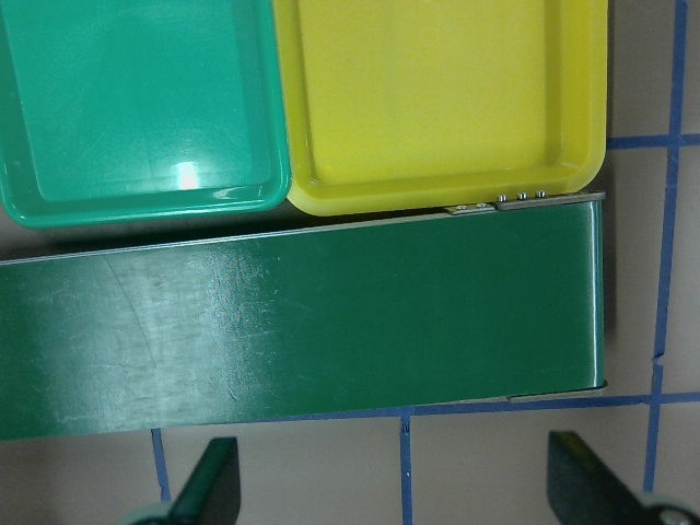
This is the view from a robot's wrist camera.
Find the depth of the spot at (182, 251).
The camera is 39 cm from the spot at (182, 251).
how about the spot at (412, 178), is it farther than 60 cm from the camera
no
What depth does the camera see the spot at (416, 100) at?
Somewhere near 43 cm.
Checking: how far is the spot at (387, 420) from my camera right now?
The depth is 49 cm.
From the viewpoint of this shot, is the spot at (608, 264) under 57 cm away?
yes
